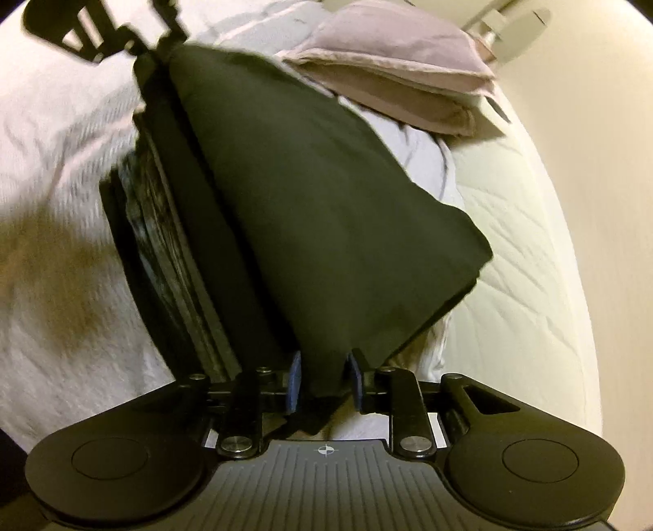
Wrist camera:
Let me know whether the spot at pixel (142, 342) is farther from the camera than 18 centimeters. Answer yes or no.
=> yes
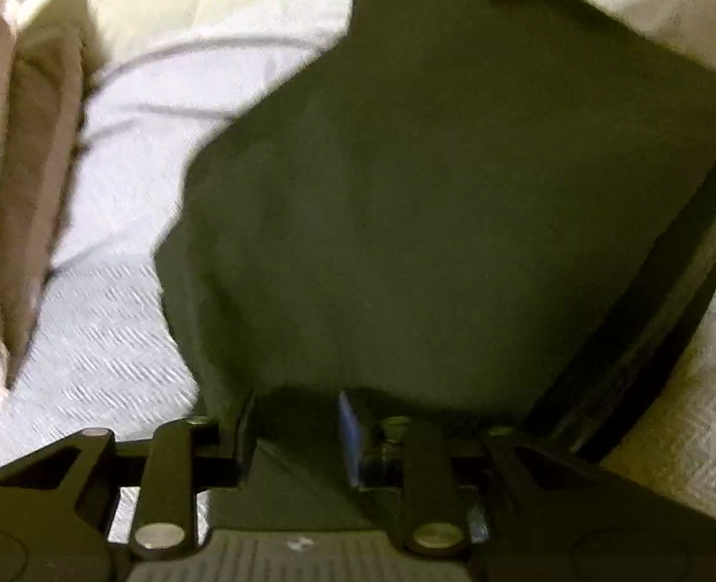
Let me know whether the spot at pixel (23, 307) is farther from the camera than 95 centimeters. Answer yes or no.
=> no
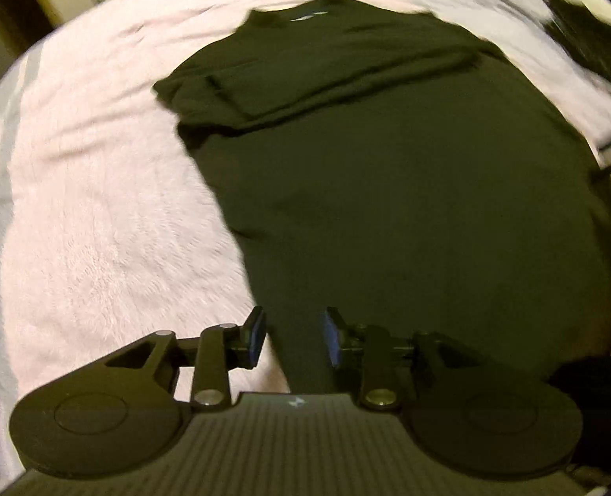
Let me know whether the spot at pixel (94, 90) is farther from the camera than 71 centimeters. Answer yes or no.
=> no
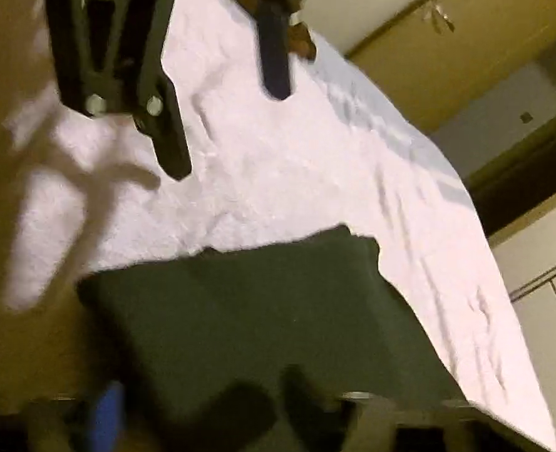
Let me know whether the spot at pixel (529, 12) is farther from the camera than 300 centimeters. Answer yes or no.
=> no
